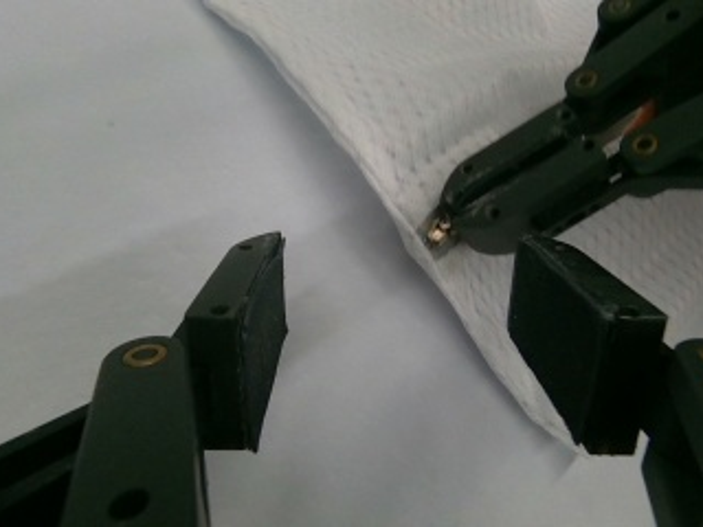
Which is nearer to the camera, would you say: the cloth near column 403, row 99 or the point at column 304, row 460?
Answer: The point at column 304, row 460 is the nearer one.
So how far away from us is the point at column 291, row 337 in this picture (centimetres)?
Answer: I'd say 13.3 centimetres.
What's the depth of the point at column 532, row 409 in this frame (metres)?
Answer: 0.147 metres.
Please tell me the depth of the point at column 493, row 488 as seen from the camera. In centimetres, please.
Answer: 13.6 centimetres, roughly.
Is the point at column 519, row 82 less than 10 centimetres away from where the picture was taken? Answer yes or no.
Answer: no
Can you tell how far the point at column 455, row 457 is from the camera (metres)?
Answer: 0.136 metres.
